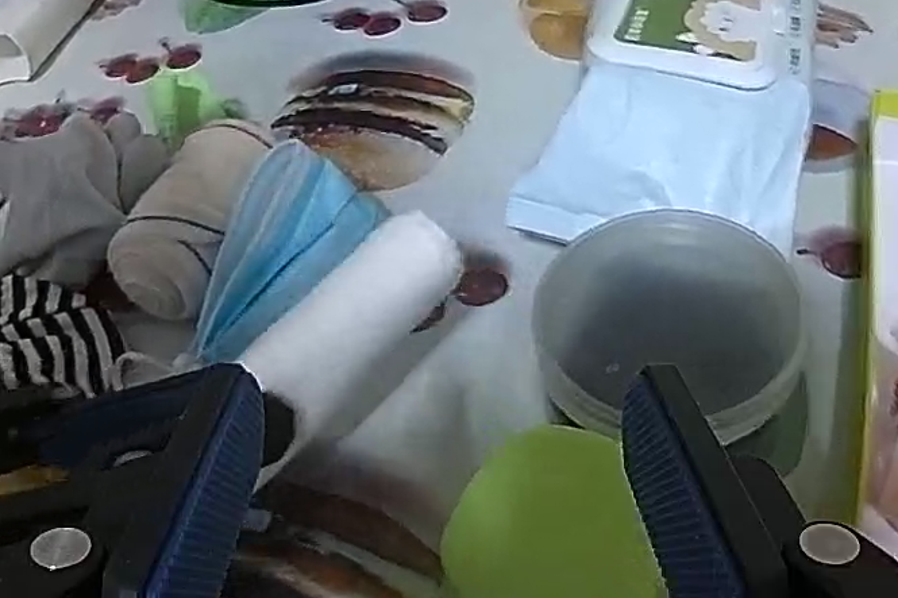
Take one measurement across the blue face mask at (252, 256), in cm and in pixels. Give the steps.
True span ≈ 6.8 cm
Opposite edges: (201, 306), (341, 171)
Apparent span = √((341 − 201)² + (306 − 171)²) = 194 px
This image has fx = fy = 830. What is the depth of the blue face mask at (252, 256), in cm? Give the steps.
Distance from the camera = focal length × true span / apparent span = 830 × 6.8 / 194 = 29.1 cm
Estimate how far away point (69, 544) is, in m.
0.072
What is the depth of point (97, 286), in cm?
32.4
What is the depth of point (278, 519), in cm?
23.4
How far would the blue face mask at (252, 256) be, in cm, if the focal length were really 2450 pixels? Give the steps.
Distance from the camera = focal length × true span / apparent span = 2450 × 6.8 / 194 = 85.9 cm
